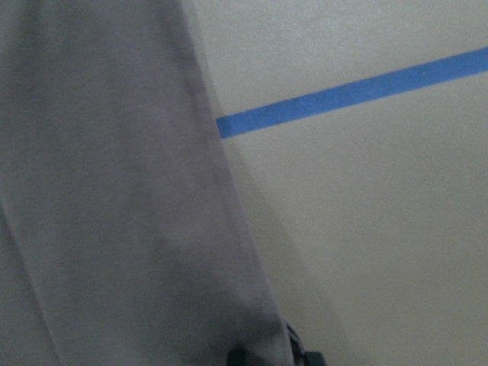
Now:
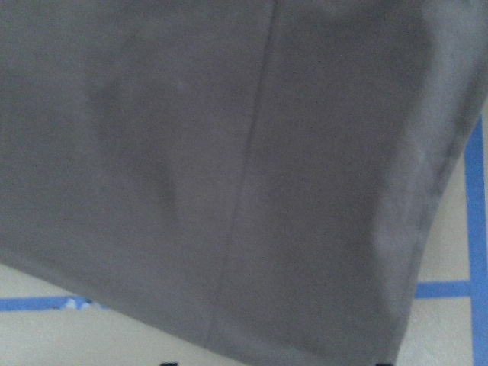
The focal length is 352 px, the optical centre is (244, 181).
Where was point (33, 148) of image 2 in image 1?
out of view
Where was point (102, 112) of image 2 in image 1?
out of view
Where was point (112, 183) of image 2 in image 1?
out of view
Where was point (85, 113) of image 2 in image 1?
out of view
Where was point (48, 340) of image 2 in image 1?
out of view
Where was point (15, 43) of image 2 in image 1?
out of view
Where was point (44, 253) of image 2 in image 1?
out of view
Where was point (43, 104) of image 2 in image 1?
out of view
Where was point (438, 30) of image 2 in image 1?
out of view
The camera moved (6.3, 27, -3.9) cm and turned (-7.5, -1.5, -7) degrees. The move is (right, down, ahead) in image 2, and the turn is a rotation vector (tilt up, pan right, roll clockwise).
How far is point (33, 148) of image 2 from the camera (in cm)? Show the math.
In image 1: out of view, so can't triangulate
Depth by eye ≈ 23.5 cm
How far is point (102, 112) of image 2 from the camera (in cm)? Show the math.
In image 1: out of view, so can't triangulate
Depth by eye ≈ 22.9 cm
